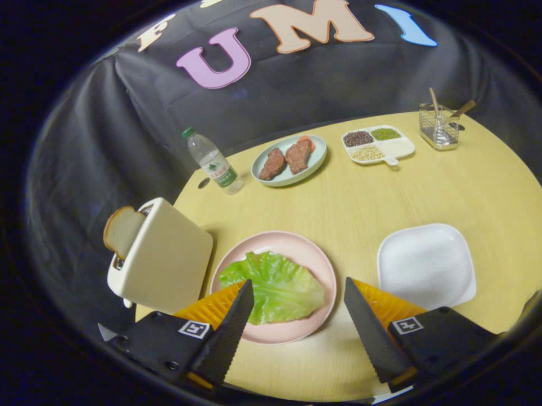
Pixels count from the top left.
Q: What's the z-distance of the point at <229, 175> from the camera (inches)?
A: 18.5 inches.
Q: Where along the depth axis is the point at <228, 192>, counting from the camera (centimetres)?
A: 50.3 centimetres.
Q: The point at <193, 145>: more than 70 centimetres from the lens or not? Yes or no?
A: No.
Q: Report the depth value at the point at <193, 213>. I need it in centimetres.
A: 52.9 centimetres.
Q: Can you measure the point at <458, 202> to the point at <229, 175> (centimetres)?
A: 50.9 centimetres.
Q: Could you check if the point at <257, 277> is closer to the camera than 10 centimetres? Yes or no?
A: No.
